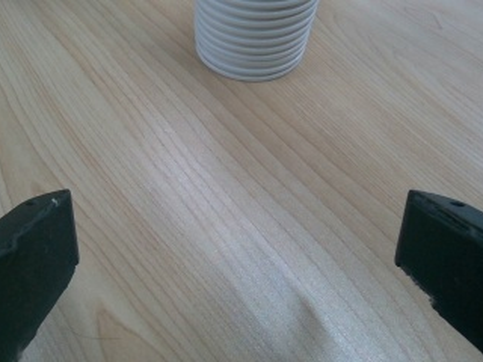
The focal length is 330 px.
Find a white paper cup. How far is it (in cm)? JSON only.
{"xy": [252, 32], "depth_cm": 17.5}
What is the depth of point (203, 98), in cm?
19.6
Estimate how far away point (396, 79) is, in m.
0.204
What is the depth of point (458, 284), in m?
0.072
